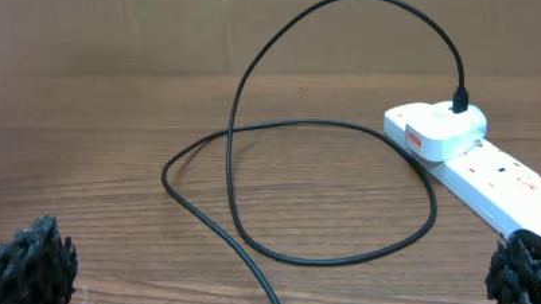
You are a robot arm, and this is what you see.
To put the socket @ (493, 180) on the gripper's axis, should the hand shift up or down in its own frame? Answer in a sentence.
The gripper should go down.
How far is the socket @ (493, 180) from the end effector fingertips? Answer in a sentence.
Distance is 30.6 centimetres.
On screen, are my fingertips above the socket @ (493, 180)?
No.
